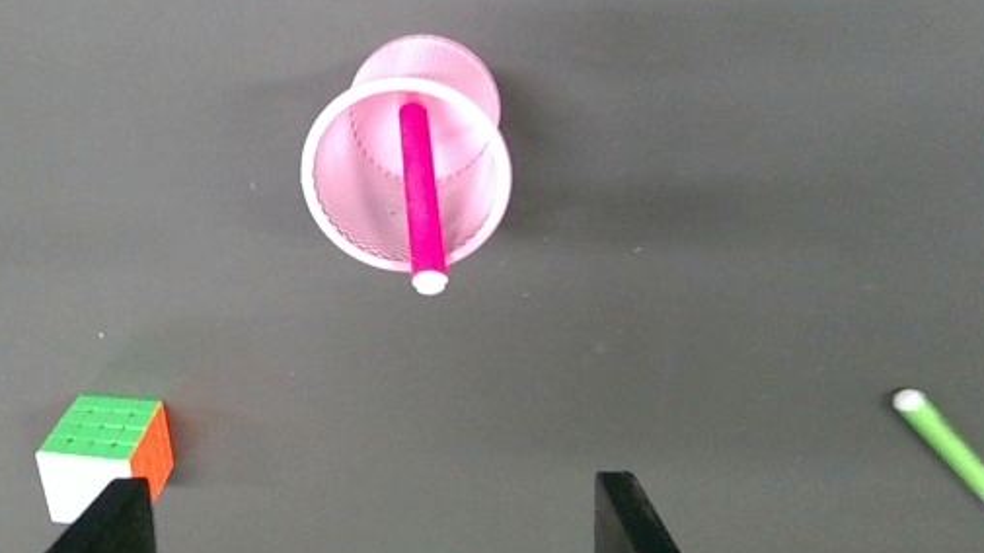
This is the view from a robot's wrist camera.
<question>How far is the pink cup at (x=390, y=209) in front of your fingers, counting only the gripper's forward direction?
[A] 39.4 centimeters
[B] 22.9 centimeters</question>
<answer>B</answer>
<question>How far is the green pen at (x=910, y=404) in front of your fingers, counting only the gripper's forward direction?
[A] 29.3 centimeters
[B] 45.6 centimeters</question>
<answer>A</answer>
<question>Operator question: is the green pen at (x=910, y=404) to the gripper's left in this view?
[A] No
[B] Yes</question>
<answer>A</answer>
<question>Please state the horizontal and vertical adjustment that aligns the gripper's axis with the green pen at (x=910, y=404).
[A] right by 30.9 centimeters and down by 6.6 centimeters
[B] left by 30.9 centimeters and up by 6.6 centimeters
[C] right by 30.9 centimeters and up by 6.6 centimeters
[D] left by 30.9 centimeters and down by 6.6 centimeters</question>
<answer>A</answer>
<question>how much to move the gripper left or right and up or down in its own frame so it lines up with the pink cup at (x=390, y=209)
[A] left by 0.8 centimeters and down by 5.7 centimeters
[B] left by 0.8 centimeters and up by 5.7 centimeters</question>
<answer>B</answer>
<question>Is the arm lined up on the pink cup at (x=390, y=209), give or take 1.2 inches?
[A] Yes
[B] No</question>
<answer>B</answer>
